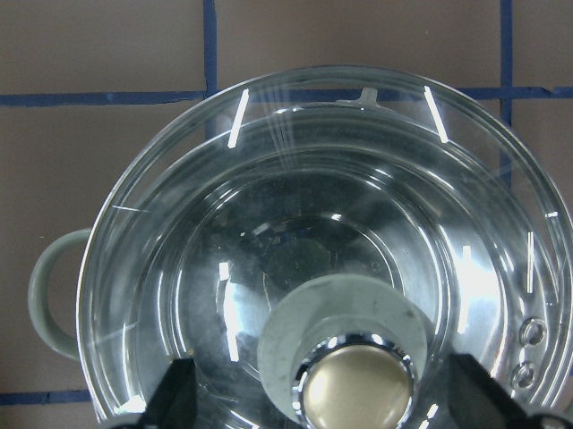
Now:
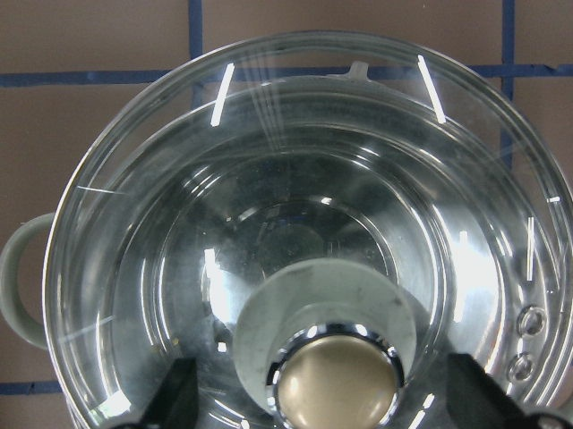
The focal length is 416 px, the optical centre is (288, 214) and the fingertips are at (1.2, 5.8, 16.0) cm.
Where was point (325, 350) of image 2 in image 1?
[346, 359]
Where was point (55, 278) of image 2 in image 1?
[88, 291]
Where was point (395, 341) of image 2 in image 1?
[409, 350]
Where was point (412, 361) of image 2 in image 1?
[423, 369]
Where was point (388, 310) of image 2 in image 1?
[401, 321]
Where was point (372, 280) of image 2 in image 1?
[386, 294]
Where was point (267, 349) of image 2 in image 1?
[290, 358]
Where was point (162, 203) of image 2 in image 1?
[184, 219]
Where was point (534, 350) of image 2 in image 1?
[535, 359]
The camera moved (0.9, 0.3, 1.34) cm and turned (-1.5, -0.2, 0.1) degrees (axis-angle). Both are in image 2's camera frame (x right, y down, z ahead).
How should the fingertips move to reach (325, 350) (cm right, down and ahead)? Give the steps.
In image 1: (346, 359)
Lens distortion: small
With the camera's turn undone = (346, 359) rotated by (1.5, 0.2, -0.1) degrees = (347, 347)
Disparity in x = 347 - 325 = 22 px
Pixels from centre = 347 - 288 = 59 px
Depth = (focal length × move right - pixels from centre × move ahead) / disparity = (416 × 0.9 - 59 × 1.34) / 22 = (374.4 - 79.06) / 22 = 295.34 / 22 = 13.4 cm
Right of the camera = (x - centre x) × depth / focal length = (325 - 288) × 13.4 / 416 = 1.2 cm
Down from the camera = (y - centre y) × depth / focal length = (350 - 214) × 13.4 / 416 = 4.4 cm
Offset = (right, down, depth) - fingertips = (1.2, 4.4, 13.4) - (1.2, 5.8, 16.0) = (0.0, -1.4, -2.6) cm
Between the fingers? maybe
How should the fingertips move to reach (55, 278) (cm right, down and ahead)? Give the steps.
In image 1: (88, 291)
Lens distortion: small
With the camera's turn undone = (88, 291) rotated by (1.5, 0.2, -0.1) degrees = (91, 280)
Disparity in x = 91 - 55 = 36 px
Pixels from centre = 91 - 288 = -197 px
Depth = (focal length × move right - pixels from centre × move ahead) / disparity = (416 × 0.9 - (-197) × 1.34) / 36 = (374.4 - (-263.98)) / 36 = 638.38 / 36 = 17.7 cm
Right of the camera = (x - centre x) × depth / focal length = (55 - 288) × 17.7 / 416 = -9.9 cm
Down from the camera = (y - centre y) × depth / focal length = (278 - 214) × 17.7 / 416 = 2.7 cm
Offset = (right, down, depth) - fingertips = (-9.9, 2.7, 17.7) - (1.2, 5.8, 16.0) = (-11.1, -3.1, 1.7) cm
Between the fingers? no
